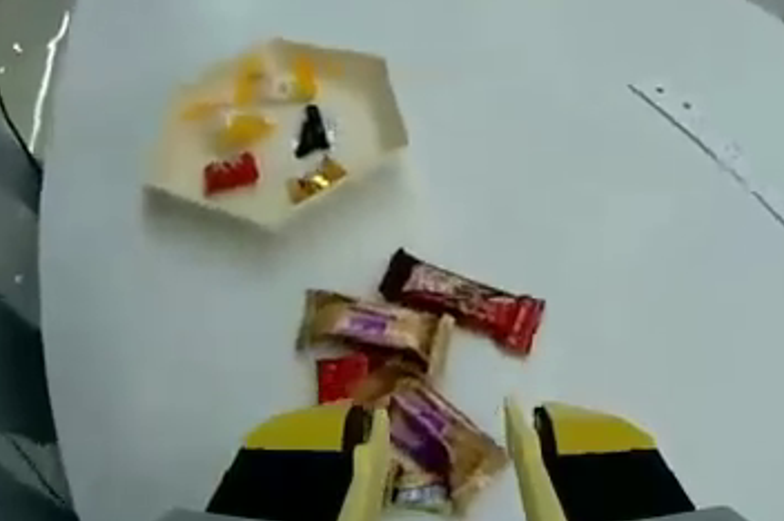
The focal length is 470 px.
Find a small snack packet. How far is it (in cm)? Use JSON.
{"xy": [413, 281], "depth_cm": 27.6}
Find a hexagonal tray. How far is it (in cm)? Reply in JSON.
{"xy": [355, 101], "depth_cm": 39.7}
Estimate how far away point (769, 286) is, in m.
0.31
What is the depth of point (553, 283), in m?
0.30
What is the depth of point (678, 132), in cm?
42.8
